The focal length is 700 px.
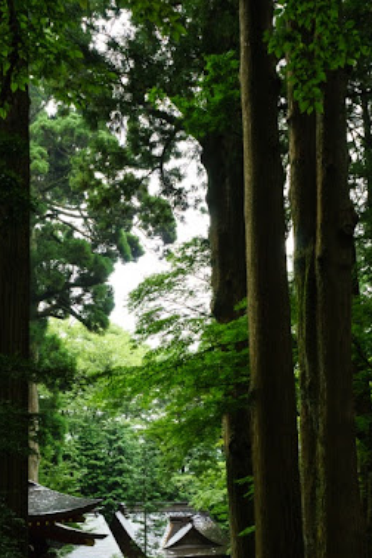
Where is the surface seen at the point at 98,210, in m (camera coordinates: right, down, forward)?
(-1.66, -1.29, 13.23)

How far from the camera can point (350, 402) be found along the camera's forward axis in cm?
665

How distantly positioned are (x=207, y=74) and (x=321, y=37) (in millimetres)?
5528

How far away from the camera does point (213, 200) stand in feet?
38.7

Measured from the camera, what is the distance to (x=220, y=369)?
8.81m

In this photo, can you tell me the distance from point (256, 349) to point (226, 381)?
1.07 meters

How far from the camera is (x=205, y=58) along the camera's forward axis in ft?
32.4

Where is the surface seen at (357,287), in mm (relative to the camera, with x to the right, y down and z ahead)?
(2393, 126, 9882)

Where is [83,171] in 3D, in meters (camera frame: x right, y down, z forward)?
(-1.93, -1.99, 13.17)

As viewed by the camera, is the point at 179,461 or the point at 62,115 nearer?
the point at 179,461

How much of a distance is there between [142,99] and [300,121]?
4794mm

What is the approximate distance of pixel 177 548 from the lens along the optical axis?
93.9 feet

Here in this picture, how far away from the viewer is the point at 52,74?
5.75 meters

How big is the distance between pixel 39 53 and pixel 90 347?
3074cm

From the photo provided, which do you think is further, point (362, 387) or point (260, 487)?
point (362, 387)

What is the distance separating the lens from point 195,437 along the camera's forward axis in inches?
356

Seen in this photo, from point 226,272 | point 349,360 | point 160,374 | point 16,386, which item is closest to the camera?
point 16,386

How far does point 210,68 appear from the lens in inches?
383

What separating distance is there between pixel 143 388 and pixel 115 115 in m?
5.48

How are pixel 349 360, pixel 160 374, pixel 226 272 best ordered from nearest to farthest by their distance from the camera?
pixel 349 360
pixel 160 374
pixel 226 272

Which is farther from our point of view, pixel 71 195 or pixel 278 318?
pixel 71 195

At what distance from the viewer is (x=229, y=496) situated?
33.2 ft

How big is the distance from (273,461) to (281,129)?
5.98m
